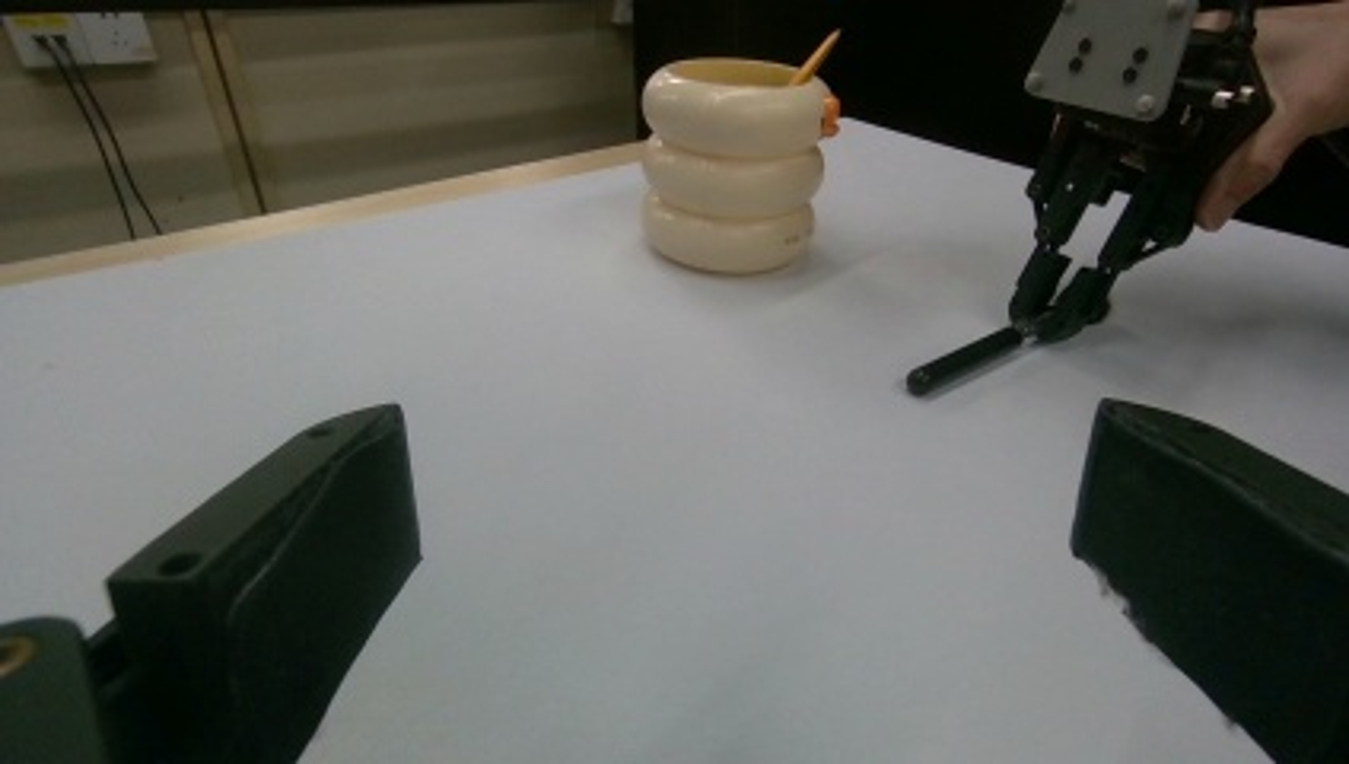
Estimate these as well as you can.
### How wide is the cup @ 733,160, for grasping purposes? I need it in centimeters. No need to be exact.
10 cm

